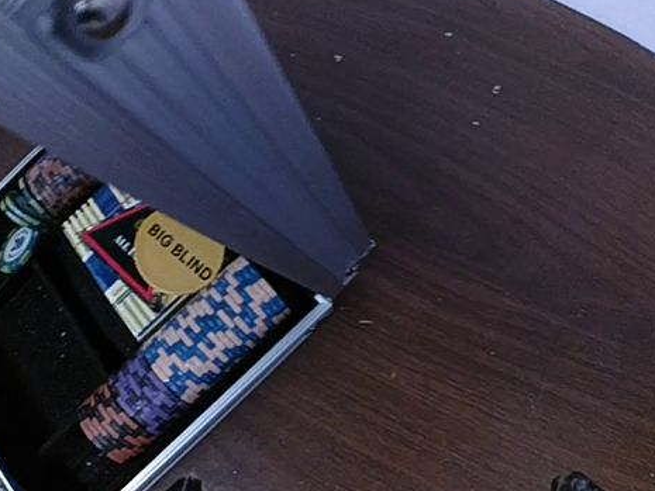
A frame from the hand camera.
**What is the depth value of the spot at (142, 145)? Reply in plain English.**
It's roughly 0.064 m from the lens.

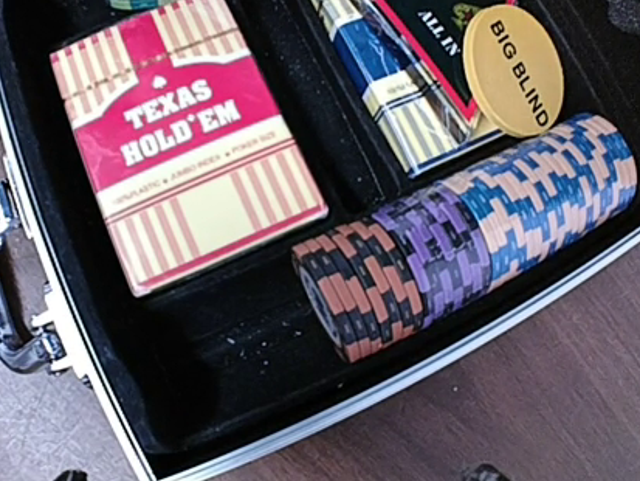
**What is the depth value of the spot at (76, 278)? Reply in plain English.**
It's roughly 0.140 m from the lens.

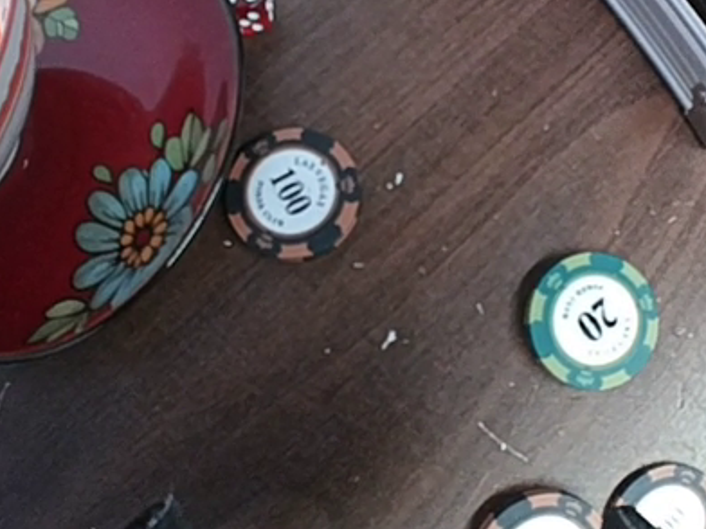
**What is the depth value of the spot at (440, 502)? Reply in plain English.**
It's roughly 0.162 m from the lens.

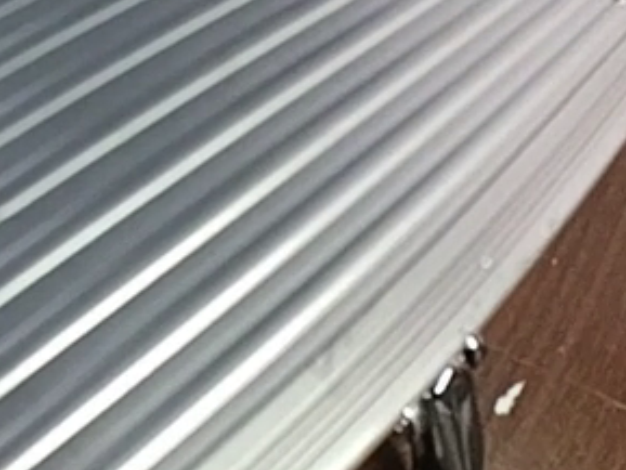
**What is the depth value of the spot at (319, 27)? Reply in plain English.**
It's roughly 0.063 m from the lens.

